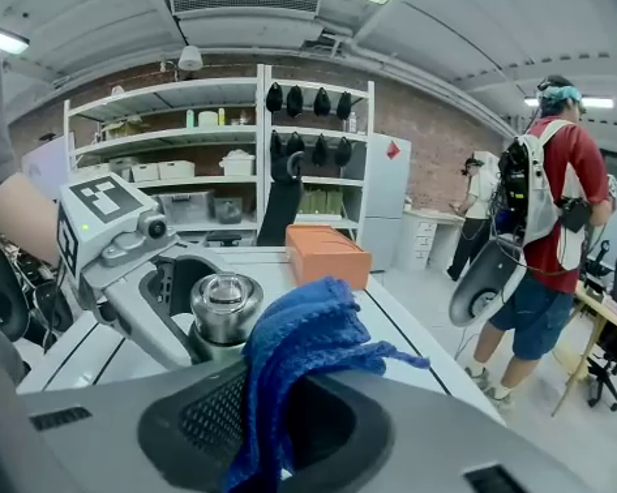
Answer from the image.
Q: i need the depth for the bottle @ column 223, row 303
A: 0.1 m
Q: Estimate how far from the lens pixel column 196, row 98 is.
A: 1.5 m
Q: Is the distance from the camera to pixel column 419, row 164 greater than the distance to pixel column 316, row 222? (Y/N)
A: Y
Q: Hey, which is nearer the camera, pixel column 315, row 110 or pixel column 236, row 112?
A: pixel column 315, row 110
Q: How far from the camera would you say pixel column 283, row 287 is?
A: 0.4 m
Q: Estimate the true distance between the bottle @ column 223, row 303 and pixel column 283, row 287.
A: 0.3 m
